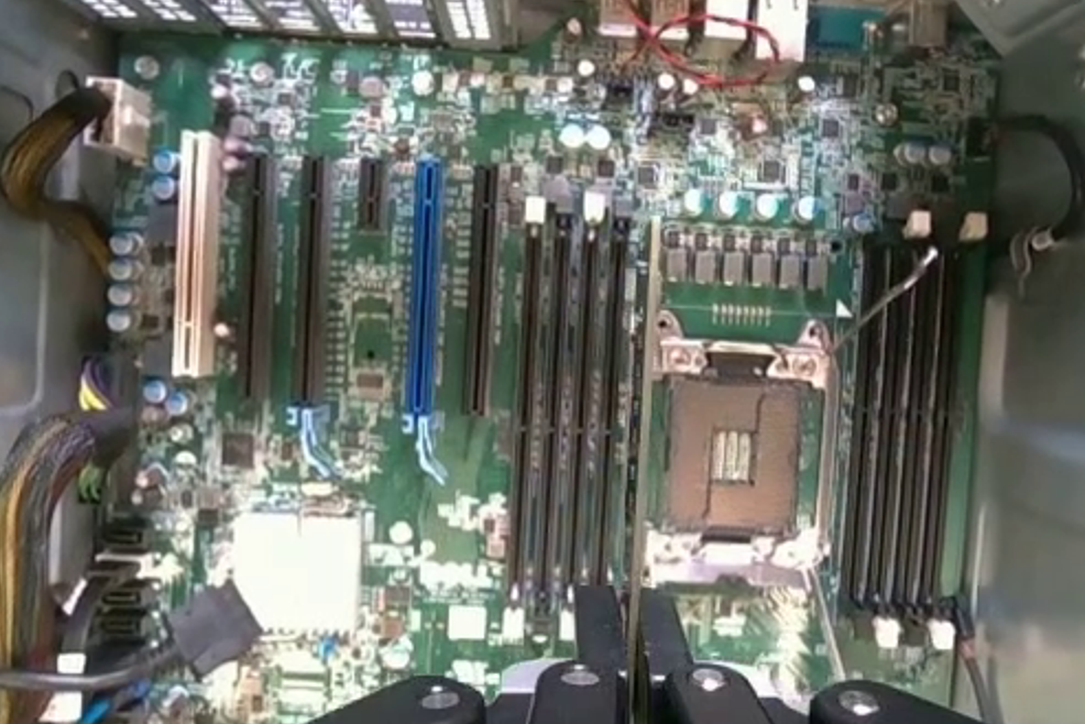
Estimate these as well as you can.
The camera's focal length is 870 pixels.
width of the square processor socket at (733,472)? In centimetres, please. That'd be about 4.7 centimetres.
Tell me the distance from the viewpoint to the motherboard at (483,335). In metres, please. Estimated at 0.309 metres.
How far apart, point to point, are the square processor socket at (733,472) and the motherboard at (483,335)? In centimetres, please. Somewhere around 10.5 centimetres.
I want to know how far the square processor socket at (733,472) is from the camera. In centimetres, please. I'd say 31.9 centimetres.
